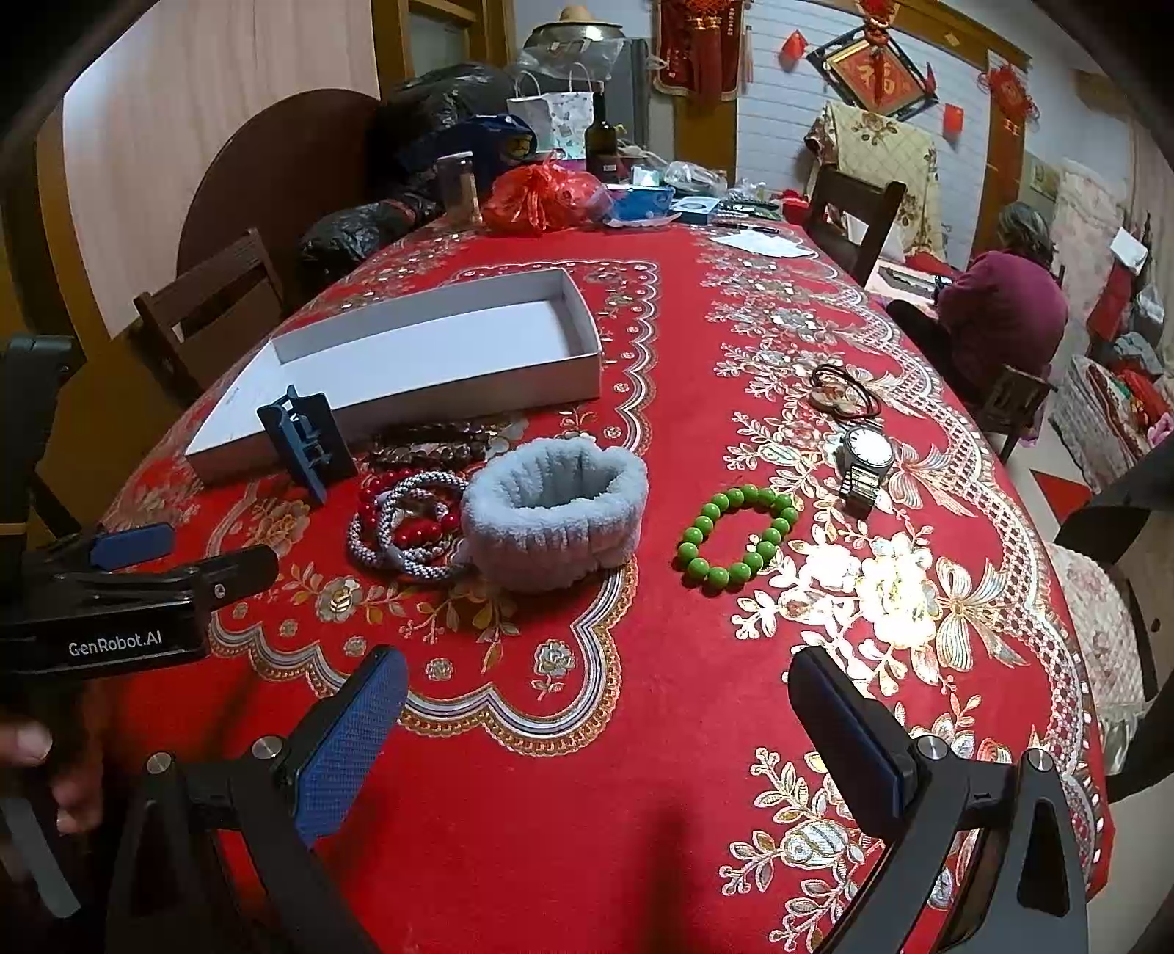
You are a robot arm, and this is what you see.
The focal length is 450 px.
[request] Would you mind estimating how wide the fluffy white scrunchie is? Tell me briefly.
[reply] Just about 0.070 m.
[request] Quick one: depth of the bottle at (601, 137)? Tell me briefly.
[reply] 0.758 m.
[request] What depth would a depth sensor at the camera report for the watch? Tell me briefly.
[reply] That's 0.235 m.
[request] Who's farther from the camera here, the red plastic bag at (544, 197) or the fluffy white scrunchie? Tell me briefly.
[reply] The red plastic bag is further away.
